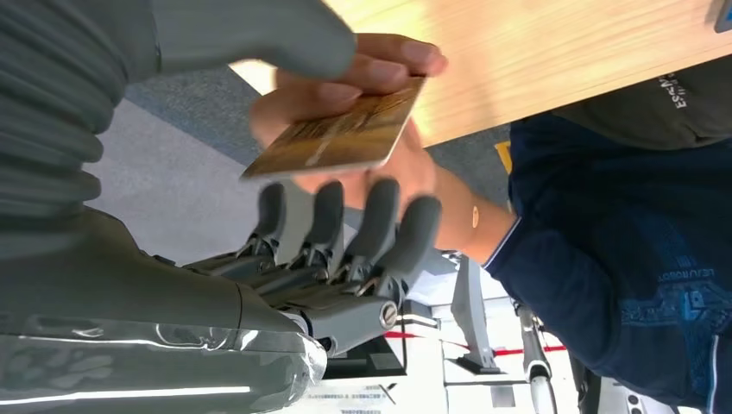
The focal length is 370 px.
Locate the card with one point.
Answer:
[339, 136]

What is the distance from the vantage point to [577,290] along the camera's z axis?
16.27 inches

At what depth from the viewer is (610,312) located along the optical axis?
0.408 meters

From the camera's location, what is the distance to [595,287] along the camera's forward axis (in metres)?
0.415

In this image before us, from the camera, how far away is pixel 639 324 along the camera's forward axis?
1.299 feet

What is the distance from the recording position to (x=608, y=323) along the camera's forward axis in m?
0.407

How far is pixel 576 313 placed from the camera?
0.414 m

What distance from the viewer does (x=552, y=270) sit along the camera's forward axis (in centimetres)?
41.7
